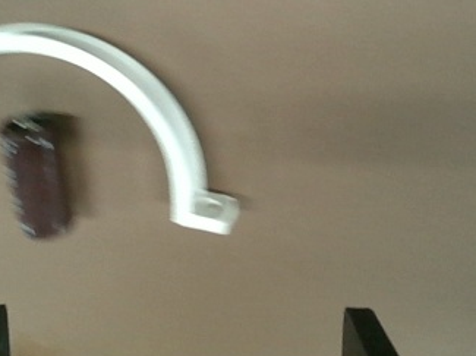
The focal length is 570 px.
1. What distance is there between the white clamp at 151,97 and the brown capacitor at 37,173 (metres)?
around 0.072 metres
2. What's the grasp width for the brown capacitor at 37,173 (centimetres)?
around 2.7 centimetres
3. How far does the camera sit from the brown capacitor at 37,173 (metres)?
around 0.283 metres
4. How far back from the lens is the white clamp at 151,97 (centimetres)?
around 26.5 centimetres
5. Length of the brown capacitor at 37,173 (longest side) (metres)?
around 0.064 metres
